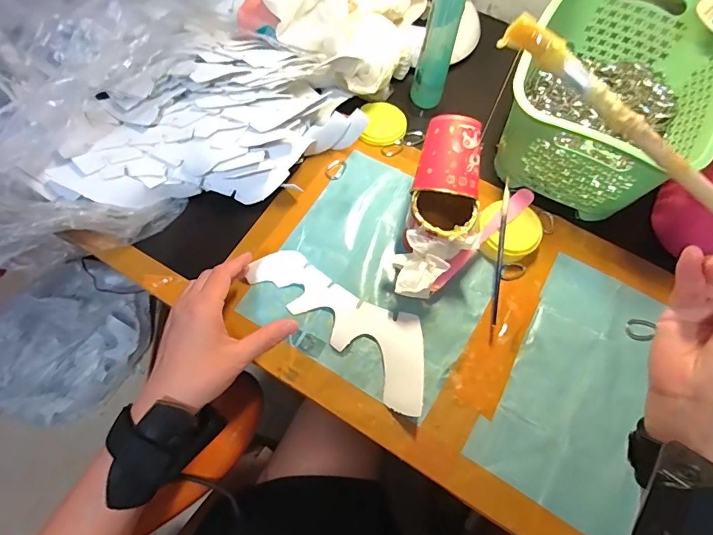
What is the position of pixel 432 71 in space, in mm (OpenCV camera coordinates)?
(92, -237, 523)

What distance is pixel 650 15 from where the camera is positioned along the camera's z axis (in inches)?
20.06

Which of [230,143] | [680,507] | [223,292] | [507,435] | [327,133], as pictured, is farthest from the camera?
[327,133]

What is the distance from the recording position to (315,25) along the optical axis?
47.7 centimetres

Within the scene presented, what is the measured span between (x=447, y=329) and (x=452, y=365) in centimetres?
3.7

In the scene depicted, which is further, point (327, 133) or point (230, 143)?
point (327, 133)

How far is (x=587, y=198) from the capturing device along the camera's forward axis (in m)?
0.466

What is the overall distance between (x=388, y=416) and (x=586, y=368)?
205mm

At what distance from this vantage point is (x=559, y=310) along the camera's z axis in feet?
1.507

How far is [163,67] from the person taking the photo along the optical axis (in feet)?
1.541

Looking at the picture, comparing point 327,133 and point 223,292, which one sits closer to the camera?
point 223,292

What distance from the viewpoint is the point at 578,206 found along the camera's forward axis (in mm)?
487

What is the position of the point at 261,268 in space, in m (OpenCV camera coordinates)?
(-0.102, 0.001, 0.454)

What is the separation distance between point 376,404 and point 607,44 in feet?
1.727

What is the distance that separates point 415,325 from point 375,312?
43mm

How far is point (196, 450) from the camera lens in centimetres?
37.4

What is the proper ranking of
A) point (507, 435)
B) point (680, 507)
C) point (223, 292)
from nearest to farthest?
point (680, 507), point (223, 292), point (507, 435)

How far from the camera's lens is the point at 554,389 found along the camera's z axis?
423mm

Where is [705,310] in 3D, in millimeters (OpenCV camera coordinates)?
(223, 28, 280)

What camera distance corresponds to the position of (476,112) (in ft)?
2.074

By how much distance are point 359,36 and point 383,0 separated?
6.6cm

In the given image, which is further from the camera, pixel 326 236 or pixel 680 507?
pixel 326 236

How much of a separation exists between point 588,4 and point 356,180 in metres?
0.346
